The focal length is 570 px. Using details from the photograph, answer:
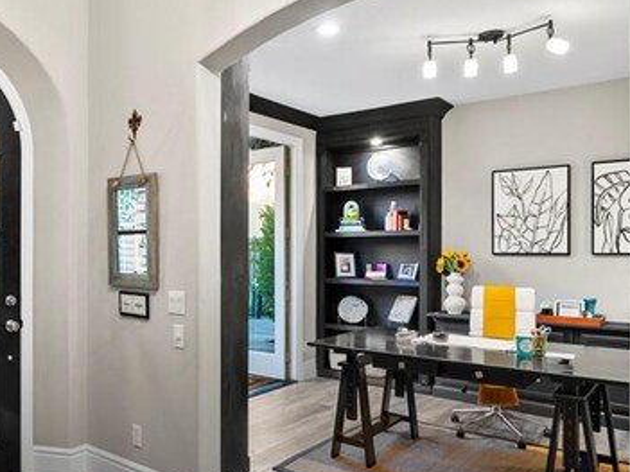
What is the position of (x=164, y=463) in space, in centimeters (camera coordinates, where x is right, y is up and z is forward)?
(-79, -120, 289)

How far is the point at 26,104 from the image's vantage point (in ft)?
10.4

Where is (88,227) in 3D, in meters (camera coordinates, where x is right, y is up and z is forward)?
(-1.37, 0.06, 3.28)

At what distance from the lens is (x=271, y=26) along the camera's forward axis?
268 cm

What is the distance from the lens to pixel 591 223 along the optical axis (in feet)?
17.9

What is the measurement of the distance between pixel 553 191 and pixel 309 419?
303 cm

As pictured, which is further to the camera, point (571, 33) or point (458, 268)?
point (458, 268)

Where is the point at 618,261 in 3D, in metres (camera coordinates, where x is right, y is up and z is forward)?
(2.52, -0.22, 5.33)

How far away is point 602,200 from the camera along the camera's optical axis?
5.40m

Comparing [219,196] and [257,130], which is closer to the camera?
[219,196]

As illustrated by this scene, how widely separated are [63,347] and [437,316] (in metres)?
3.56

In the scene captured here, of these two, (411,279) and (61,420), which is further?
(411,279)

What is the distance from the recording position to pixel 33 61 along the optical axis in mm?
3019

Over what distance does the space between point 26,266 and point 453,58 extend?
3.47 metres

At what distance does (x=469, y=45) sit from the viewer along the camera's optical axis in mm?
4326

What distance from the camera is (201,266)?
2.82 meters

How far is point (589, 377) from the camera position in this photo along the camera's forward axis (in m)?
3.09

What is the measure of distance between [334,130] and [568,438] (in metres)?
3.92

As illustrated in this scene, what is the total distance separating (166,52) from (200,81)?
1.00ft

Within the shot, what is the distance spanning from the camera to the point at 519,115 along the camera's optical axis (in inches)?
228

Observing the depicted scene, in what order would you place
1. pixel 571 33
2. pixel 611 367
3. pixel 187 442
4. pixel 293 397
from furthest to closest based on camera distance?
pixel 293 397 → pixel 571 33 → pixel 611 367 → pixel 187 442

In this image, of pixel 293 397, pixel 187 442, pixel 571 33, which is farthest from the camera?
pixel 293 397

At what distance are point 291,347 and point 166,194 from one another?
3.45 meters
